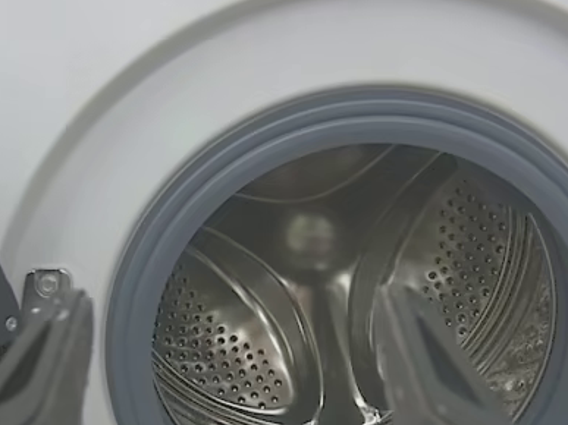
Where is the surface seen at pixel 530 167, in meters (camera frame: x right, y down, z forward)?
(0.149, -0.027, 0.449)

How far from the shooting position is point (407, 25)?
42.9 cm

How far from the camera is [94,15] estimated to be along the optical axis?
40.8 centimetres

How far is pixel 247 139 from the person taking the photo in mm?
440

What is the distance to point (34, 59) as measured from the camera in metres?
0.410

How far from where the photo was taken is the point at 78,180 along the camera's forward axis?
0.441 metres

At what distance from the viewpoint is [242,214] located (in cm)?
83.3

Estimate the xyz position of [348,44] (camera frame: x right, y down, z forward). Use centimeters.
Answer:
(3.7, -9.7, 43.1)

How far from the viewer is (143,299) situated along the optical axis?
45.4cm

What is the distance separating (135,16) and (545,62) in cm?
23.9

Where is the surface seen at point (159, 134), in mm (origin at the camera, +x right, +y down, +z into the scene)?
(-76, -47, 438)

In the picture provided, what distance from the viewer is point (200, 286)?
82.2 centimetres

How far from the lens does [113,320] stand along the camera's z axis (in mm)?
449
